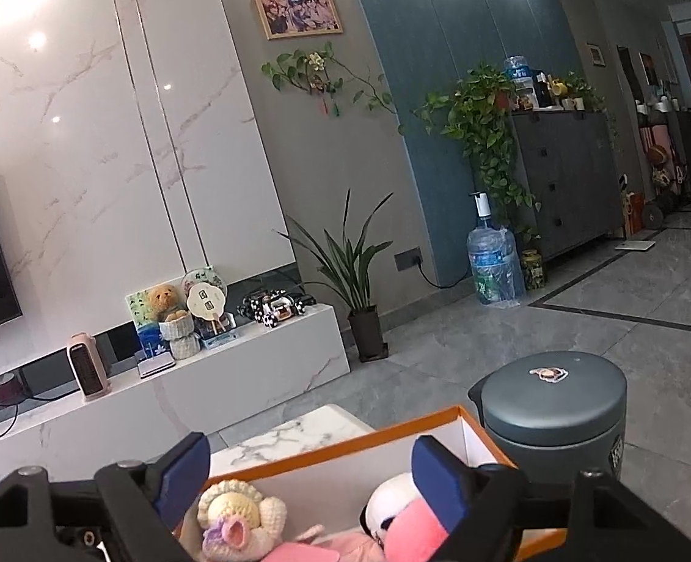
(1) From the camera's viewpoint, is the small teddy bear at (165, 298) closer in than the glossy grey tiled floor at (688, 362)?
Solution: no
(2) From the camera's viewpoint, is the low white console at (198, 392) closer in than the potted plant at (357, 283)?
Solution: yes
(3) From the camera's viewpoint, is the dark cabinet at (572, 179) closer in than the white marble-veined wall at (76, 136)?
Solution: no
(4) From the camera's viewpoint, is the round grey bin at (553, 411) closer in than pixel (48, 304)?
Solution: yes
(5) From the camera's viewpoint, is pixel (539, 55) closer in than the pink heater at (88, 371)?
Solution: no
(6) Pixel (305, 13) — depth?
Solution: I'd say 203.2 cm.
